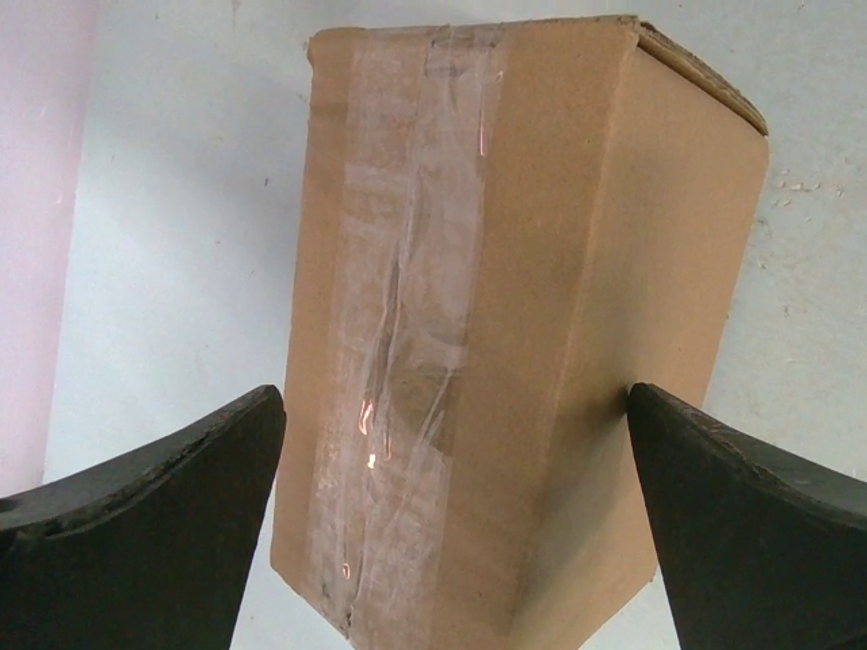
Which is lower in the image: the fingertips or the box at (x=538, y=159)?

the fingertips

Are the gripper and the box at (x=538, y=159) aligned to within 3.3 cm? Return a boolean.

false

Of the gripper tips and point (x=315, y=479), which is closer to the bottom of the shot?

point (x=315, y=479)

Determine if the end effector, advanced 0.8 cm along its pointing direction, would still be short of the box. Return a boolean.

true

